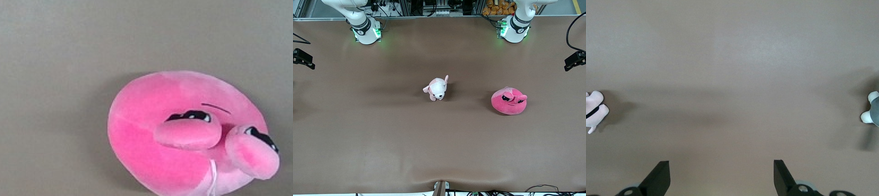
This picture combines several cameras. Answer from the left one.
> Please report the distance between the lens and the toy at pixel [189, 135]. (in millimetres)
Somewhere near 401 millimetres.
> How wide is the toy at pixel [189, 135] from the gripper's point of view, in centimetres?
roughly 16.1 centimetres
